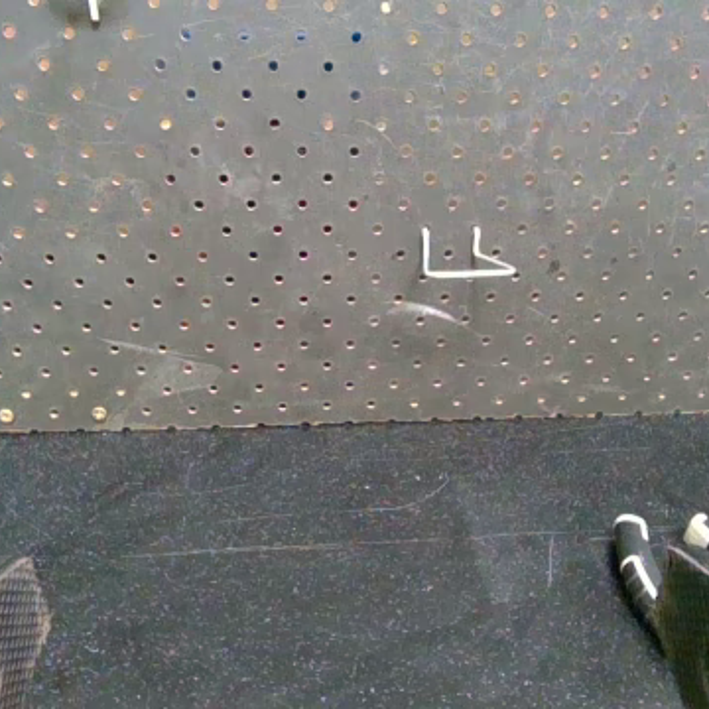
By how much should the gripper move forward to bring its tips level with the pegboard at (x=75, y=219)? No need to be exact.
24cm
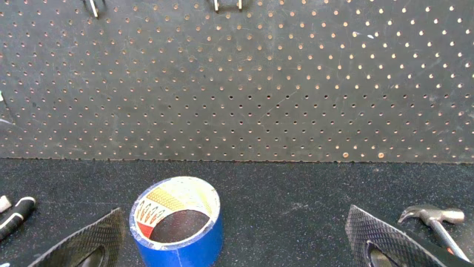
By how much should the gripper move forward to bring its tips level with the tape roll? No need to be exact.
14cm
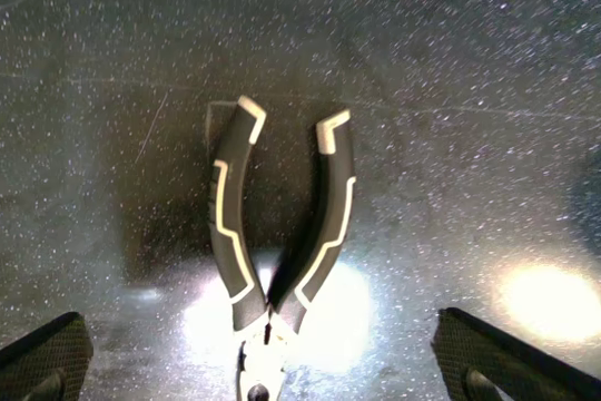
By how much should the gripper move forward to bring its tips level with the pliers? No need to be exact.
4cm
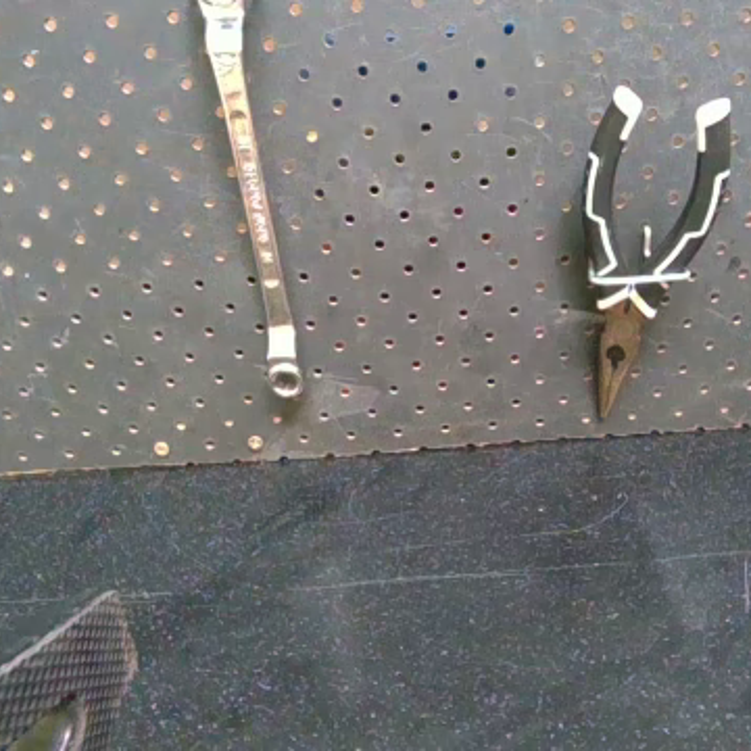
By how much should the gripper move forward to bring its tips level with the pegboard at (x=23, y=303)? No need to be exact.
23cm
